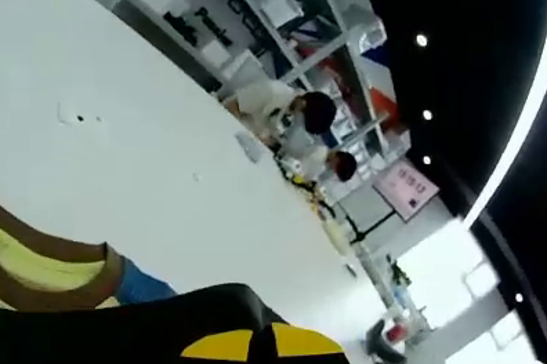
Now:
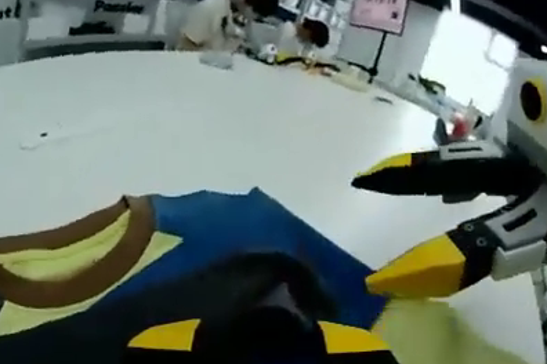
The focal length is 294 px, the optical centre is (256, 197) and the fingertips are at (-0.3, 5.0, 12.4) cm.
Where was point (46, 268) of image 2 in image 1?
[15, 263]
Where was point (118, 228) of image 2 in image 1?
[88, 270]
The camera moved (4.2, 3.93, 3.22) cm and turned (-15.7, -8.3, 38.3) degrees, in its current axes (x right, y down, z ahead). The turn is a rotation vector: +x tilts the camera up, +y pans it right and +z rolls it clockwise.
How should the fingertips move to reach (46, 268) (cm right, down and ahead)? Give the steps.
Match in image 1: (15, 263)
Lens distortion: too large to triangulate
Depth by eye ≈ 14.3 cm
Right of the camera ≈ -12.9 cm
Down from the camera ≈ 4.4 cm
From the fingertips = (right, down, depth) - fingertips = (-12.9, 4.4, 14.3) - (-0.3, 5.0, 12.4) = (-12.6, -0.6, 1.9) cm
Between the fingers? no
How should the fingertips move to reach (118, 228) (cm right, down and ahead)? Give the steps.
Match in image 1: (88, 270)
Lens distortion: significant, but it mostly cancels in the depth
Without the rotation = (88, 270) rotated by (15.7, 8.3, -38.3) degrees = (193, 256)
Shift in x = 193 - 118 = 75 px
Pixels from centre = 193 - 256 = -63 px
Depth = (focal length * move right - pixels from centre * move ahead) / shift = (294 * 4.2 - (-63) * 3.22) / 75 = (1234.8 - (-202.86)) / 75 = 1437.66 / 75 = 19.2 cm
Right of the camera ≈ -9.9 cm
Down from the camera ≈ 2.2 cm
From the fingertips = (right, down, depth) - fingertips = (-9.9, 2.2, 19.2) - (-0.3, 5.0, 12.4) = (-9.6, -2.8, 6.8) cm
Between the fingers? no
